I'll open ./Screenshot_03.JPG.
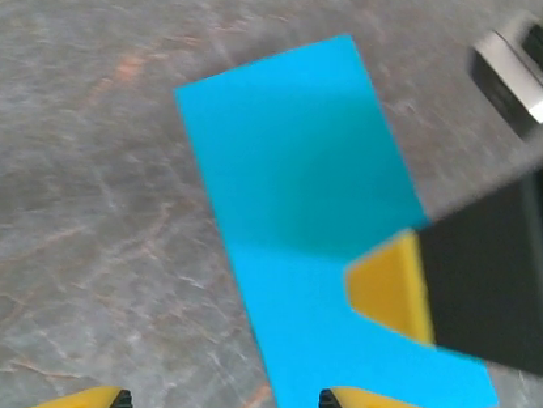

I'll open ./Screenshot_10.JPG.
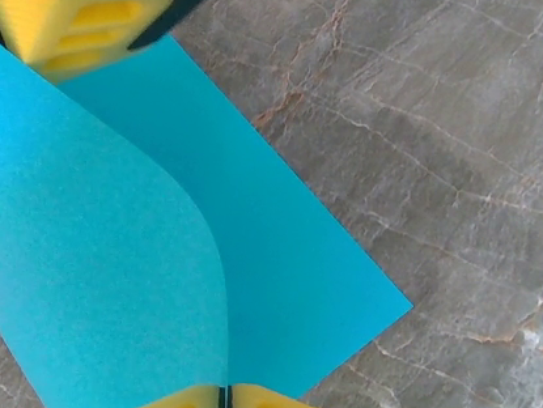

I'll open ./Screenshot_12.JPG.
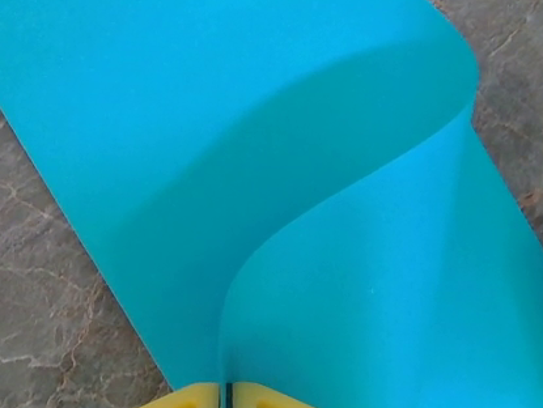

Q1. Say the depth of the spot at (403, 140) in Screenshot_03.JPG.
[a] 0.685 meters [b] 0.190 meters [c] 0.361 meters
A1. [c] 0.361 meters

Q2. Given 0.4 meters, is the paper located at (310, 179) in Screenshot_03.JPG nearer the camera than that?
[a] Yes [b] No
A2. [a] Yes

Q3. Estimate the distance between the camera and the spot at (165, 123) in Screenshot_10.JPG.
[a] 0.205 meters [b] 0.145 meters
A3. [b] 0.145 meters

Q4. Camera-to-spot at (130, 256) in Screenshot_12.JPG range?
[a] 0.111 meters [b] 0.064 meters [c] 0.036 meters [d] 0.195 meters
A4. [a] 0.111 meters

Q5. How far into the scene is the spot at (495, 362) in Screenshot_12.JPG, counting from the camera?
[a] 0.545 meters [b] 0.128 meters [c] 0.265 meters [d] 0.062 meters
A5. [b] 0.128 meters

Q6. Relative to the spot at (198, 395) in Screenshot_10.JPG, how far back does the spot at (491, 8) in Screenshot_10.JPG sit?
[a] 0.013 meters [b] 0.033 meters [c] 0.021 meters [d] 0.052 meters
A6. [d] 0.052 meters

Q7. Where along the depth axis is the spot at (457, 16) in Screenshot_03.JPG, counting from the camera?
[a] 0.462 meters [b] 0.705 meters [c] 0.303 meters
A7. [a] 0.462 meters

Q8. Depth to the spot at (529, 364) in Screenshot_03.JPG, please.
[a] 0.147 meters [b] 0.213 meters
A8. [a] 0.147 meters

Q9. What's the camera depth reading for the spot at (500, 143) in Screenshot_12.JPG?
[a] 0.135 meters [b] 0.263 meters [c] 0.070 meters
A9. [a] 0.135 meters

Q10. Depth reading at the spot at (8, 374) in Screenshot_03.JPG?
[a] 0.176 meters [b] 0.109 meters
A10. [a] 0.176 meters

